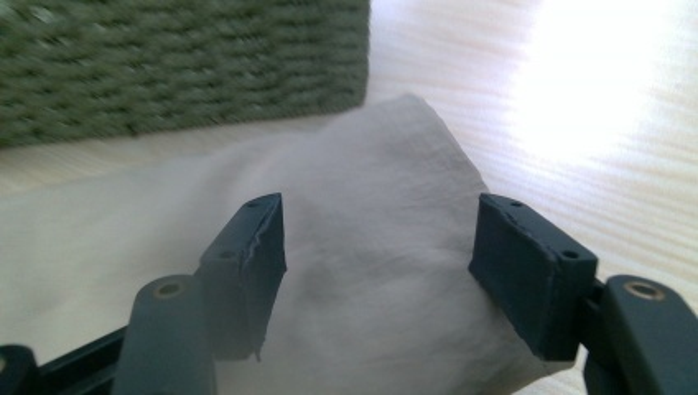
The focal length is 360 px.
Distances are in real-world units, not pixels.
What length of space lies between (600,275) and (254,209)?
0.15m

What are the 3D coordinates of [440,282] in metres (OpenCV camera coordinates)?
(0.029, 0.027, 0.112)

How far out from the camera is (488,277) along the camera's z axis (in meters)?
0.10

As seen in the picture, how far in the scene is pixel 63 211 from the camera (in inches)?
6.87

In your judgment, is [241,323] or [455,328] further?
[455,328]

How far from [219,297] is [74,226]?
5.77 inches

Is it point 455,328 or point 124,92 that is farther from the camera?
point 124,92

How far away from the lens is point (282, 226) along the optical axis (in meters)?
0.10

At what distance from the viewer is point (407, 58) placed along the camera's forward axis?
0.807 feet

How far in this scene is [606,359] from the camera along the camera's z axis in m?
0.06

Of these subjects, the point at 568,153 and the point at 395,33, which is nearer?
the point at 568,153

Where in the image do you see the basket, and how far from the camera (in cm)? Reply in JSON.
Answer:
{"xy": [180, 66], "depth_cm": 17.4}

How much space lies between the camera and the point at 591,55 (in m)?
0.25

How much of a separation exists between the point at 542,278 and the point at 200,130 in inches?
7.70

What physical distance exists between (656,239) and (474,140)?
9.7cm

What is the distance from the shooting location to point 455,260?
11.9cm

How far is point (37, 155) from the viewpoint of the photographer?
0.662ft

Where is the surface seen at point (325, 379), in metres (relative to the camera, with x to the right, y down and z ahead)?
(-0.006, 0.049, 0.095)
